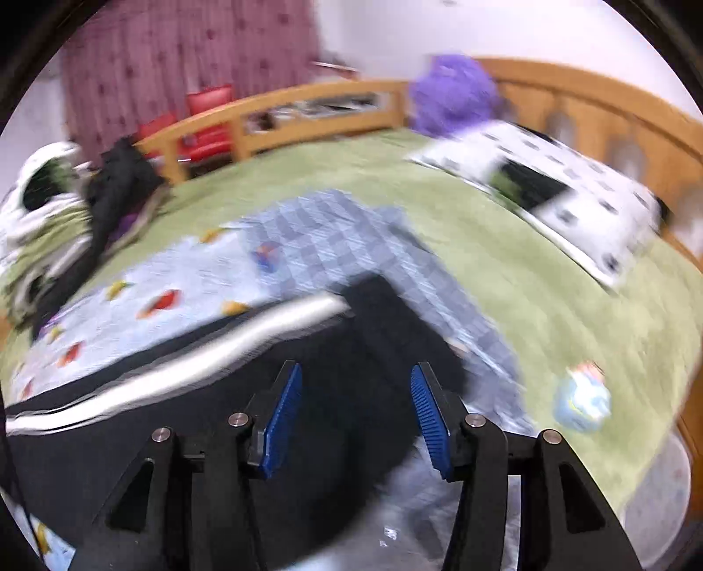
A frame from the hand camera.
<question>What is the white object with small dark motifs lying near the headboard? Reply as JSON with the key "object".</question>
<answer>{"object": "pillow"}</answer>
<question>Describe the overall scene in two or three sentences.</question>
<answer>A gripper with two blue-padded fingers is held over a bed with a wooden frame and a light green cover. Several pieces of fabric are spread on the bed, including a black one with a white stripe. There is also a patterned pillow near the headboard, and patterned curtains hang in the background.</answer>
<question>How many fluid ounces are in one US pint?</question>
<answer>16 fluid ounces</answer>
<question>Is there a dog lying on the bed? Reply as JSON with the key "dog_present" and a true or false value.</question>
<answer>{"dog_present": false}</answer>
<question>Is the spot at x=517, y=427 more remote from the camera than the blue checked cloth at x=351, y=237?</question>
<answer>No</answer>
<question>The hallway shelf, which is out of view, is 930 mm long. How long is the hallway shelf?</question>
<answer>930 mm</answer>
